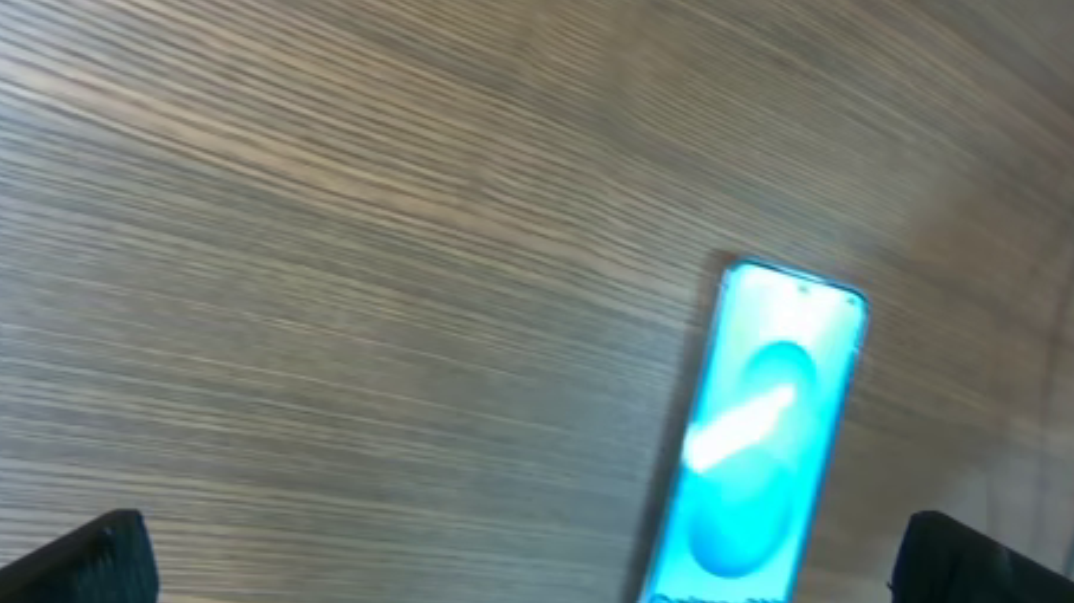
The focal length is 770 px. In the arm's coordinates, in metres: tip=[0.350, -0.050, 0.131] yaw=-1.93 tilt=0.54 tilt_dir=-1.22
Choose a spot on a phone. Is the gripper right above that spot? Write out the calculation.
Phone: pixel (786, 322)
Spot straight below the gripper: (326, 340)
Error right in the picture: about 0.168 m
Error up in the picture: about -0.003 m
Picture right, in the arm's axes = (cos(yaw), sin(yaw)) = (cos(-1.93), sin(-1.93)) = (-0.352, -0.936)
Picture up, in the arm's axes = (-sin(yaw), cos(yaw)) = (0.936, -0.352)
Move = error right * picture right + error up * picture up = 0.168 * (-0.352, -0.936) + (-0.003) * (0.936, -0.352) = (-0.062, -0.156) m
Goal = tip + move = (0.350, -0.050) + (-0.062, -0.156) = (0.288, -0.206) m
Length of the move = sqrt((-0.062)^2 + (-0.156)^2) = 0.168 m
Lined up (within 0.02 m)? 0.168 >= 0.02, so no
